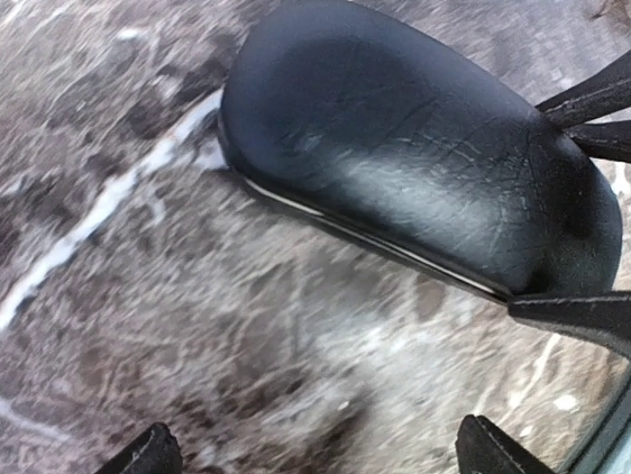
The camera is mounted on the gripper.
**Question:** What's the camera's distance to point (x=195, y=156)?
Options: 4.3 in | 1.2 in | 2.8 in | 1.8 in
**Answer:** 4.3 in

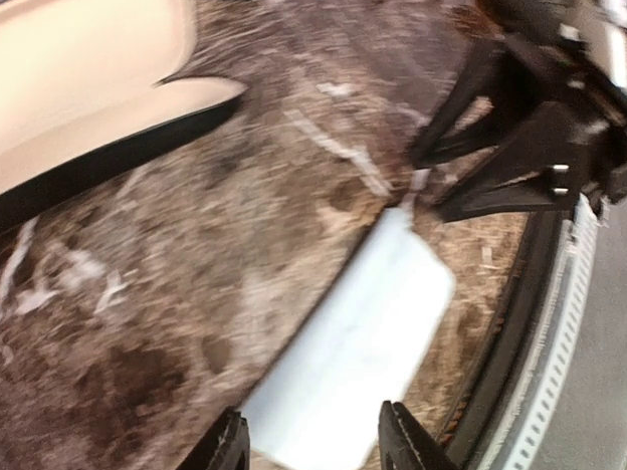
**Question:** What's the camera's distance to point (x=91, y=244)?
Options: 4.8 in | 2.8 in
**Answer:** 4.8 in

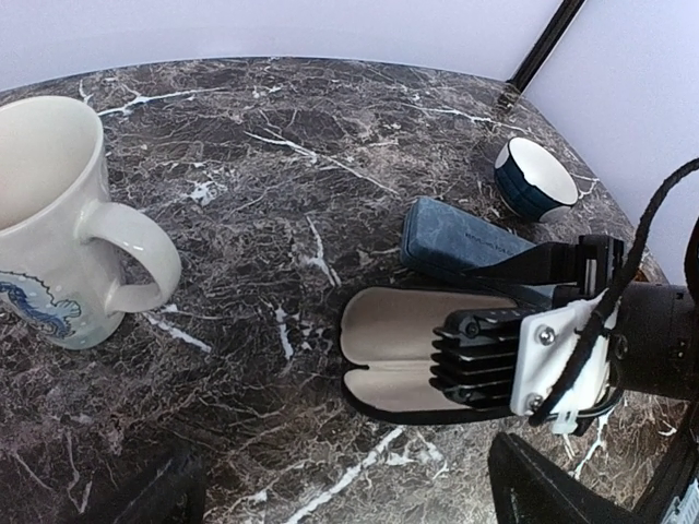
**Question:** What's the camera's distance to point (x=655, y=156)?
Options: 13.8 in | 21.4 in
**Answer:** 21.4 in

